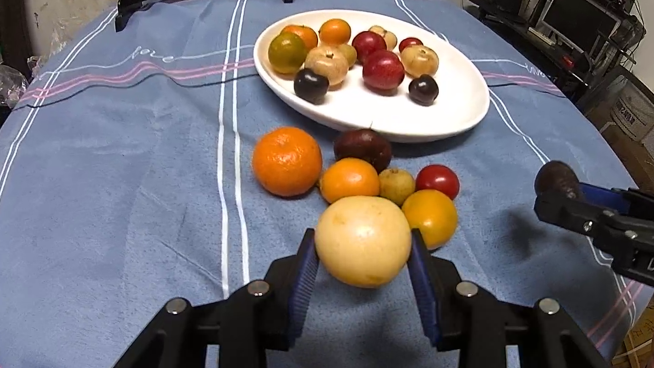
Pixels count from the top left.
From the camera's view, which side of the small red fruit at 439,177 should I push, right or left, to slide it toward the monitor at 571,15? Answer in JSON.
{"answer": "left"}

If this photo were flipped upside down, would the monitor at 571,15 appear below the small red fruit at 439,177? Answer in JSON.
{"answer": "yes"}

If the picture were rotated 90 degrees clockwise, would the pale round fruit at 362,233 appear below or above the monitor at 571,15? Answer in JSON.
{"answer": "above"}

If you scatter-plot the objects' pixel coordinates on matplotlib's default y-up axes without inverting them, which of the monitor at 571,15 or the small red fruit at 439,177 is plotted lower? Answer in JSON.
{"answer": "the monitor"}

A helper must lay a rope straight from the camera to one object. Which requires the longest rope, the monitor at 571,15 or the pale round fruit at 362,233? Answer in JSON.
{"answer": "the monitor"}

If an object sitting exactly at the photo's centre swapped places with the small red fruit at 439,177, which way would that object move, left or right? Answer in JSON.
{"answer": "right"}

